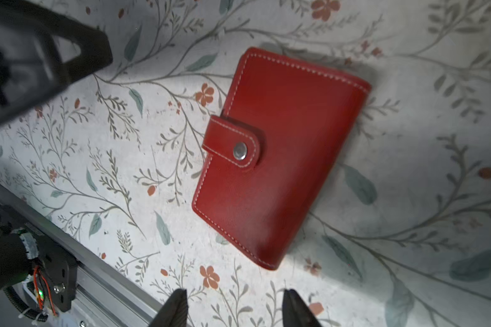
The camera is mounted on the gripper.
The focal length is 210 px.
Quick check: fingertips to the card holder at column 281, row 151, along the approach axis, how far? It's 4.4 centimeters.
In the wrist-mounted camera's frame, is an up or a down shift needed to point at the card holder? Head up to aim at the card holder.
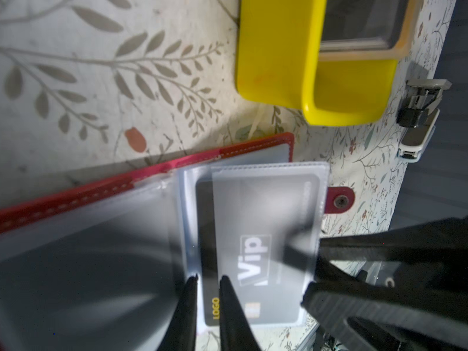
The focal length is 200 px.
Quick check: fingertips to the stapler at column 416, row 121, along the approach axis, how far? It's 22.1 centimeters.
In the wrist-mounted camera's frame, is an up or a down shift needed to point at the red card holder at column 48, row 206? Head up to aim at the red card holder at column 48, row 206.
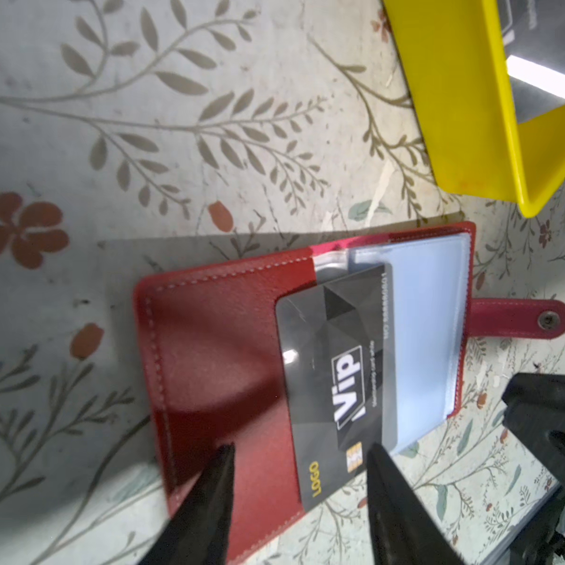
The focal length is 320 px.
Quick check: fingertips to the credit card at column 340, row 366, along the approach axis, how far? It's 2.7 centimeters.
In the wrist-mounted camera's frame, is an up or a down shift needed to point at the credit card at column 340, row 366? Head up to aim at the credit card at column 340, row 366.
